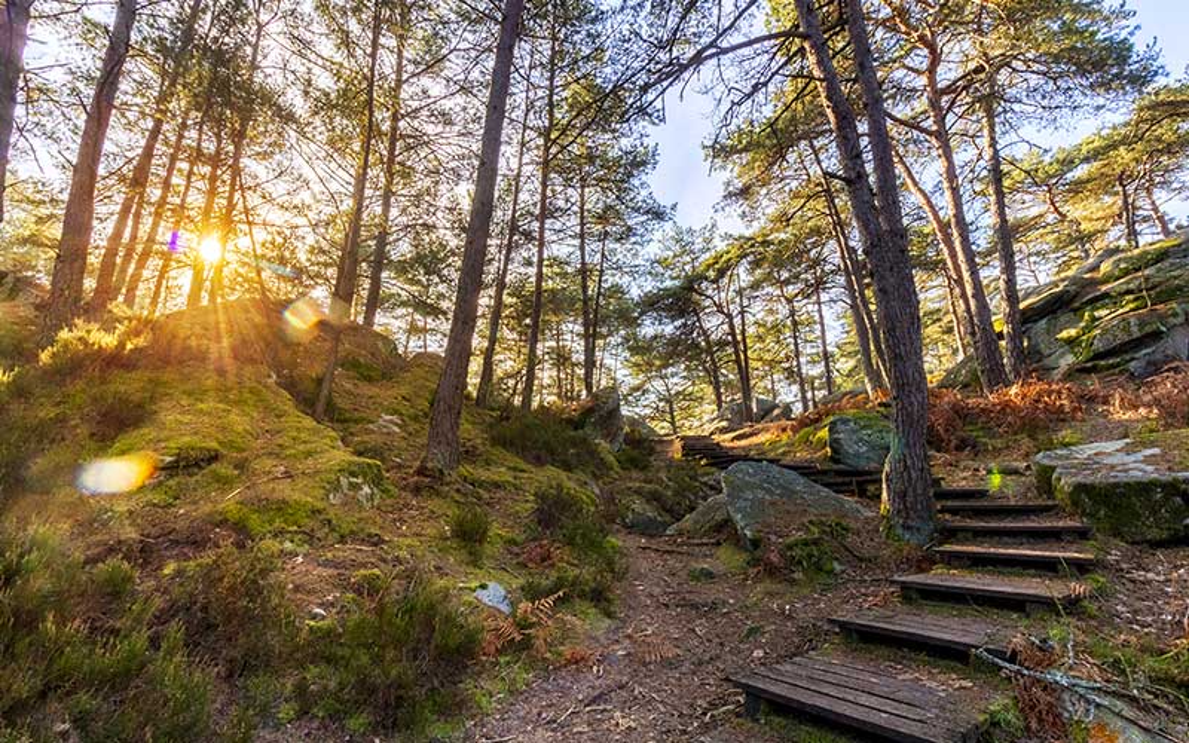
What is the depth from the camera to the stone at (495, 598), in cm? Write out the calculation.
Edges: (474, 591), (512, 608)
True span parallel to the image plane ≈ 34.8 cm
Span in pixels = √((512 − 474)² + (608 − 591)²) = 42 px
Focal length ≈ 480 px
Distance from the camera = focal length × true span / span in pixels = 480 × 34.8 / 42 = 397.7 cm
